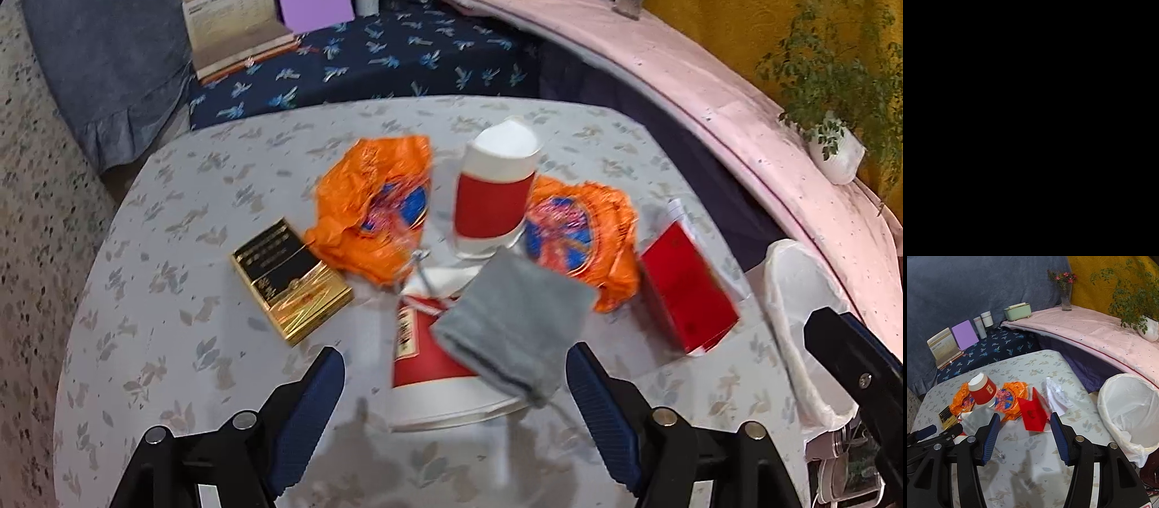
Question: What's the distance to point (1110, 362) from the camera position?
Answer: 14.1 inches

Question: the depth at the red envelope near (1034, 415)?
Answer: 10.3 inches

Question: How far into the scene is point (1003, 438), counting from the camera?
Answer: 9.4 inches

